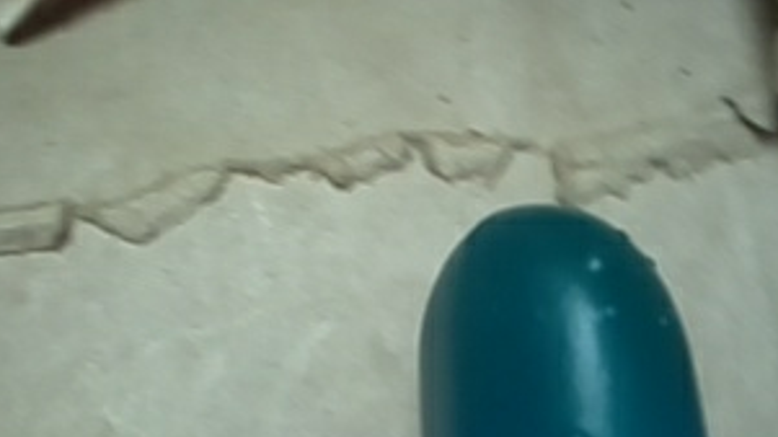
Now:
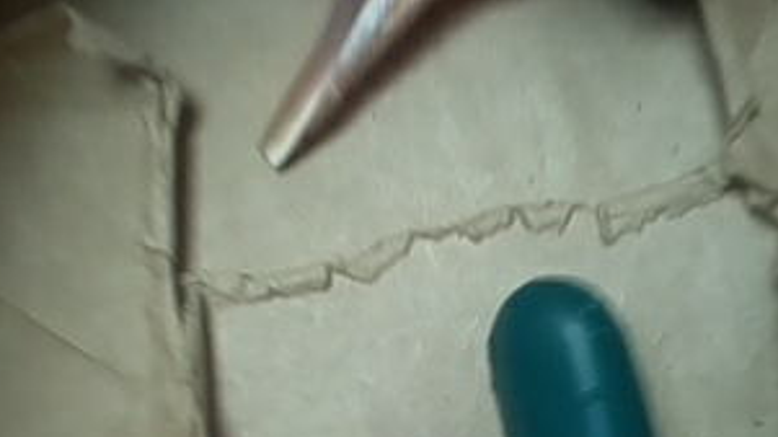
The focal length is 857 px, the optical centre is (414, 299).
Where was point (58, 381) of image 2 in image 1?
out of view
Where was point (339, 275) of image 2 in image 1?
[87, 225]
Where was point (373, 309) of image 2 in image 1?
[142, 289]
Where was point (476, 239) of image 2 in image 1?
[343, 184]
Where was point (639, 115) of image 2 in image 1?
[627, 14]
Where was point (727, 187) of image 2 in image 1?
[771, 133]
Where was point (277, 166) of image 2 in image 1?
[7, 33]
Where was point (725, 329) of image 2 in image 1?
[763, 371]
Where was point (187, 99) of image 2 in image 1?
out of view
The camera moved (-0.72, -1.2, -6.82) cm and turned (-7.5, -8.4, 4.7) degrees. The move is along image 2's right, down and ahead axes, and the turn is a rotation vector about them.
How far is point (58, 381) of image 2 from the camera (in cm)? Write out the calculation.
Match in image 1: out of view, so can't triangulate
Depth by eye: about 15.5 cm
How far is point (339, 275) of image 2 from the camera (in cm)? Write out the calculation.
Match in image 1: (87, 225)
Lens distortion: small
With the camera's turn undone = (87, 225) rotated by (7.5, 8.4, -4.7) degrees = (211, 137)
Shift in y = 137 - 275 = -138 px
Pixels from centre = 137 - 299 = -162 px
Depth = (focal length * move down - pixels from centre * move ahead) / shift = (857 * (-1.2) - (-162) * (-6.82)) / (-138) = (-1028.4 - 1104.84) / (-138) = -2133.24 / (-138) = 15.5 cm
